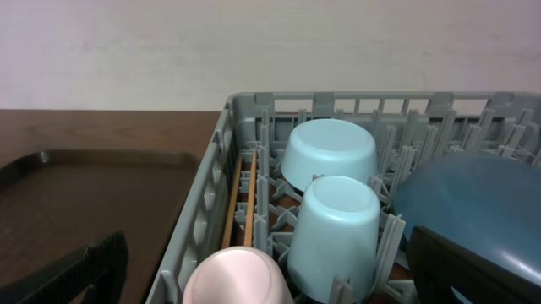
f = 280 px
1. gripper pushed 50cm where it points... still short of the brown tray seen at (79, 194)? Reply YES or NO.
NO
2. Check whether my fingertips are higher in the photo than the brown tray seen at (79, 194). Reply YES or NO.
NO
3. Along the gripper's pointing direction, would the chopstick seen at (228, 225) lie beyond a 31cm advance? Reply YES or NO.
NO
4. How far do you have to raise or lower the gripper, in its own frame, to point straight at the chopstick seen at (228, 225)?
down 12.9cm
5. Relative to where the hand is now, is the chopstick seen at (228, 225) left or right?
left
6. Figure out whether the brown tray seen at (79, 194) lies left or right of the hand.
left
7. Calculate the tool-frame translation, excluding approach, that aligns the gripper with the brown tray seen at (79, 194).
left 25.7cm; down 13.7cm
